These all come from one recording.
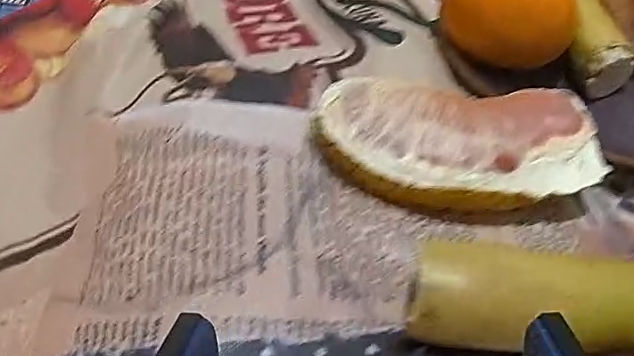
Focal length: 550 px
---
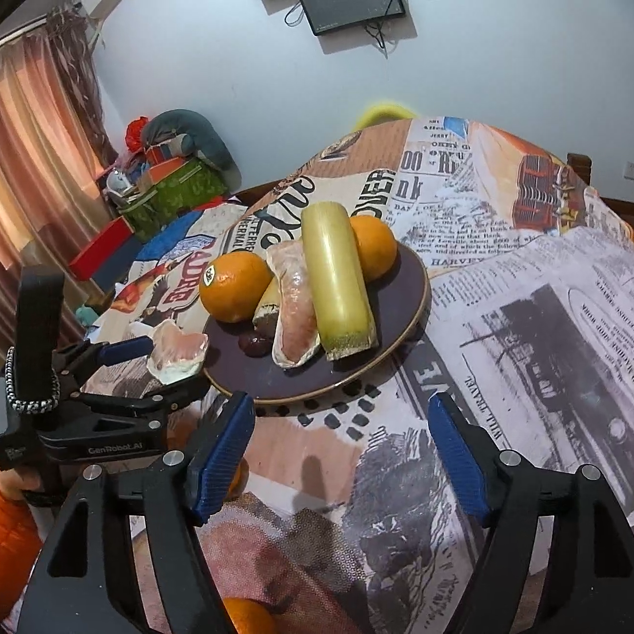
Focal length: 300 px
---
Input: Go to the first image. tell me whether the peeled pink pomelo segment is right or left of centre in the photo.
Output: right
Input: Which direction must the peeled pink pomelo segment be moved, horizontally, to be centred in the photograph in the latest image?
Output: right
